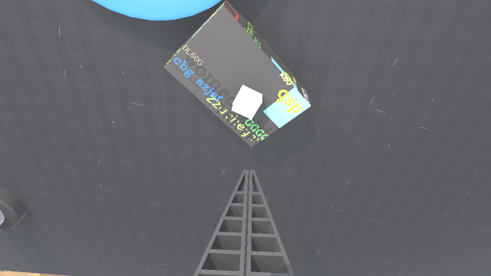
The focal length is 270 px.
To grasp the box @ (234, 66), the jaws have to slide left.
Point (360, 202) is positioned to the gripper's right.
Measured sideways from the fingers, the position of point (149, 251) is 0.181 metres left.
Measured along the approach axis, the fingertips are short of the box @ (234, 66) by 0.111 metres.
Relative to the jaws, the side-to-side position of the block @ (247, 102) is 0.004 metres left.
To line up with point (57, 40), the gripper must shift left.
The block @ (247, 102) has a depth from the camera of 0.240 metres.
